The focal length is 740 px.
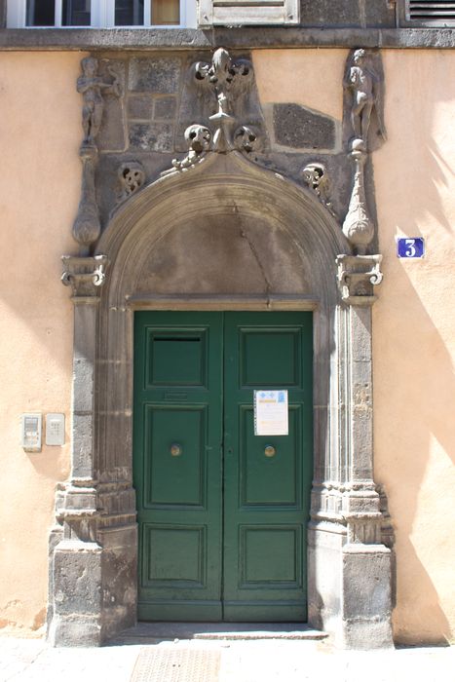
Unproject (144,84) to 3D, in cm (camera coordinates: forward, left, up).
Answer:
(552, 62, 191)

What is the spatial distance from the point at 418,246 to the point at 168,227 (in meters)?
1.87

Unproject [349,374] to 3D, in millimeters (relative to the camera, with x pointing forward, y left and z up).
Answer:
(5336, -874, -241)

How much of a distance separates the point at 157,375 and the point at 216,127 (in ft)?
6.19

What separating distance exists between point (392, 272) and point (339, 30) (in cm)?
181

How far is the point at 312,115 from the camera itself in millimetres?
5484

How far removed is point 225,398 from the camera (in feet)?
18.4

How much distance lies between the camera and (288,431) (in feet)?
18.3

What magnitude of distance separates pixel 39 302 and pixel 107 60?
187 cm

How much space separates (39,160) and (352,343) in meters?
2.66

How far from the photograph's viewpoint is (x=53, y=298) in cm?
543

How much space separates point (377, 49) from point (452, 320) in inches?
81.4

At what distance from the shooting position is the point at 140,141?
5492 millimetres

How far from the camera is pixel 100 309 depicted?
545cm

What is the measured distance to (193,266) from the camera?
5.64 m

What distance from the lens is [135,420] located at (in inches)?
220

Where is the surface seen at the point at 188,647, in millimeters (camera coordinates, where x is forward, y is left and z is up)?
(5129, 269, -2115)

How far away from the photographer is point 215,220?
18.6 ft
